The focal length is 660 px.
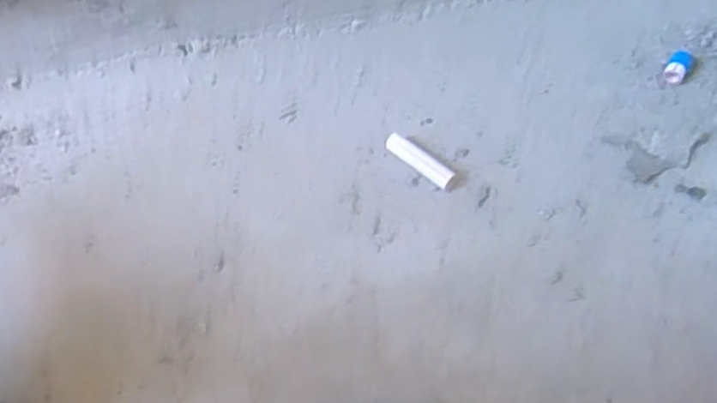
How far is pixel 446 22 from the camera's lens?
2.436 feet

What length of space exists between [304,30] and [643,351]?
1.527ft

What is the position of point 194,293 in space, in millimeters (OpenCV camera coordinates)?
(-154, 86, 622)

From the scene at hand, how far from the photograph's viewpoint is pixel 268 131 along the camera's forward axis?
0.71 meters

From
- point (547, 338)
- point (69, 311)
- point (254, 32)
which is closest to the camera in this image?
point (547, 338)

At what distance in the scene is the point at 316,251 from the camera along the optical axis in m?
0.63

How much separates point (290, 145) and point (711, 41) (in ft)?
1.57

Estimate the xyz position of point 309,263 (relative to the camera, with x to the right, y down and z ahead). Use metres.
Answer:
(-0.047, 0.059, 0.627)

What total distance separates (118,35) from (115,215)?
0.19 m

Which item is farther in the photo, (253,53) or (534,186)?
(253,53)

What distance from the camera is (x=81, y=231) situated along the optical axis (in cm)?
67.5

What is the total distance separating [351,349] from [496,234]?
6.90 inches

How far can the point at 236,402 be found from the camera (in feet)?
1.83

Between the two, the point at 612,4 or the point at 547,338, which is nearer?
the point at 547,338

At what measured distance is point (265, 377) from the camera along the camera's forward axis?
570mm

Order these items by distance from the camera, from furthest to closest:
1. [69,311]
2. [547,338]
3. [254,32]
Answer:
[254,32], [69,311], [547,338]

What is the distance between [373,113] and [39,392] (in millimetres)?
420

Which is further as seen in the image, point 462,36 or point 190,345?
point 462,36

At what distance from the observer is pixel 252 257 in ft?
2.10

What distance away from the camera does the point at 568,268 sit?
1.974ft

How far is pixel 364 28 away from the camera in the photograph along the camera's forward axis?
0.74m

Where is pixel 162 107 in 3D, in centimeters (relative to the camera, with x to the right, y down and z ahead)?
(-22.0, -10.5, 74.4)

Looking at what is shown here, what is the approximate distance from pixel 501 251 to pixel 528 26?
274 mm
